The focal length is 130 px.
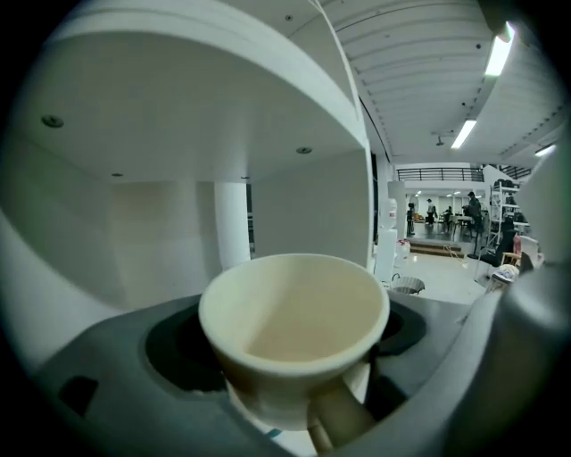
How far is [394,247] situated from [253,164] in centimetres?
224.0

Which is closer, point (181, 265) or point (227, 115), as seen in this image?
point (227, 115)

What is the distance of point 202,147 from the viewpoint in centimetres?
11.0

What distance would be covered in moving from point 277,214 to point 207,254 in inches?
8.52

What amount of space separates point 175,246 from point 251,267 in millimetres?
261

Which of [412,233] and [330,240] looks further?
[412,233]

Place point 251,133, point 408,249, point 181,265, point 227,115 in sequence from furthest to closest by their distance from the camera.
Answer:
1. point 408,249
2. point 181,265
3. point 251,133
4. point 227,115

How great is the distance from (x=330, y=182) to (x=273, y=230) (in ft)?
0.412

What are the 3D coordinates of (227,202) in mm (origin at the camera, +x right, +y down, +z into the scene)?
(-148, -62, 314)

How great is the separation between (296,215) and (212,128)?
13.8 cm

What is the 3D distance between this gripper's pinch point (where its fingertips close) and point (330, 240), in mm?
69

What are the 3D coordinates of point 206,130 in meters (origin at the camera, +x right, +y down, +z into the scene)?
(-0.065, -0.077, 0.084)

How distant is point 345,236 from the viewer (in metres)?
0.136

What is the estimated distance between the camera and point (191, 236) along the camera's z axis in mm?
270

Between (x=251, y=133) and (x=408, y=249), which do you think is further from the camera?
(x=408, y=249)

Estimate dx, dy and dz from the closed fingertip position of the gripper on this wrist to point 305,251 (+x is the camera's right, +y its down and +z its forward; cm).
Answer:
(1.6, -2.1, 7.0)

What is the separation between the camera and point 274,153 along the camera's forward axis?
0.460 feet

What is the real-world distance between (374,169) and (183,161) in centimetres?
373.0

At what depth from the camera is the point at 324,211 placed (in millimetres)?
152

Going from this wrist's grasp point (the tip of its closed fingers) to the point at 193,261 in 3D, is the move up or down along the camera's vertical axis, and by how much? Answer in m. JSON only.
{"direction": "down", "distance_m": 0.026}

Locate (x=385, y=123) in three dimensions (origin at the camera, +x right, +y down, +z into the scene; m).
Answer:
(1.952, -2.069, 1.922)

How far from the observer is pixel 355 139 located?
0.341ft

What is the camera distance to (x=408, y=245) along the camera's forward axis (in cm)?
217.0

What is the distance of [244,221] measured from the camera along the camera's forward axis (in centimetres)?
33.8

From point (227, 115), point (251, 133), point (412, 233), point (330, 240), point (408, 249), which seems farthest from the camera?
point (412, 233)

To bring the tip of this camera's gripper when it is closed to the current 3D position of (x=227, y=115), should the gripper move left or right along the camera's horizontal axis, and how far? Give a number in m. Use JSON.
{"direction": "left", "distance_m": 0.049}

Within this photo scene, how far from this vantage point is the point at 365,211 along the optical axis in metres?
0.119
